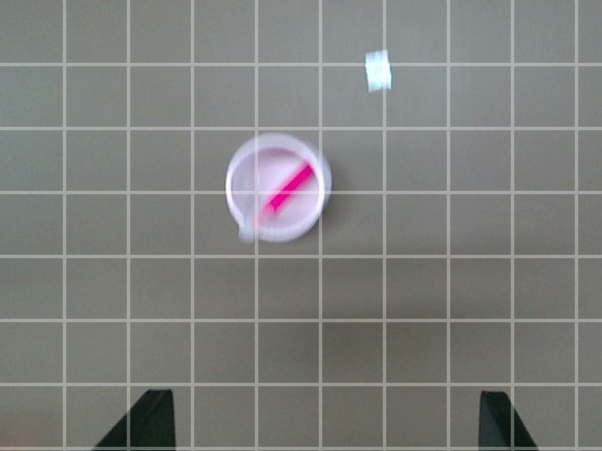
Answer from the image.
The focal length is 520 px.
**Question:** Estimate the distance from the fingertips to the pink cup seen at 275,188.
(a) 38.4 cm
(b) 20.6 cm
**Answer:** a

